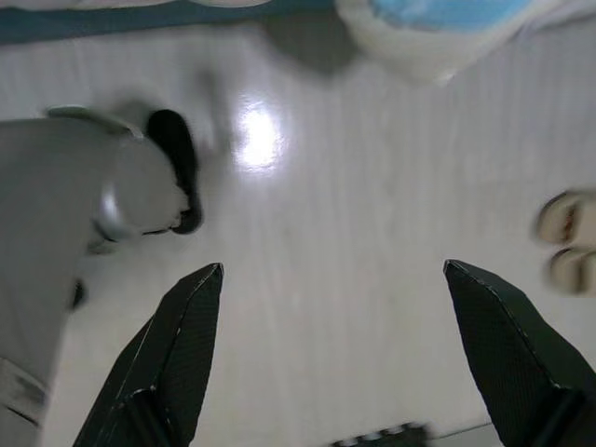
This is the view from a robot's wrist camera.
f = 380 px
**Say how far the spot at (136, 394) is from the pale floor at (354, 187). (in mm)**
582 mm

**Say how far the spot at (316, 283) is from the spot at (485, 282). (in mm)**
583 mm

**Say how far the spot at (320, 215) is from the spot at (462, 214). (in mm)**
257 mm

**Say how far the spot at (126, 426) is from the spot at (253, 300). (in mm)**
607 mm

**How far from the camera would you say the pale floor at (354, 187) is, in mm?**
630 mm

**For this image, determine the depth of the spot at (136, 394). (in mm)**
66 mm

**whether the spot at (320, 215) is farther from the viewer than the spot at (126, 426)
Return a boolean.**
true

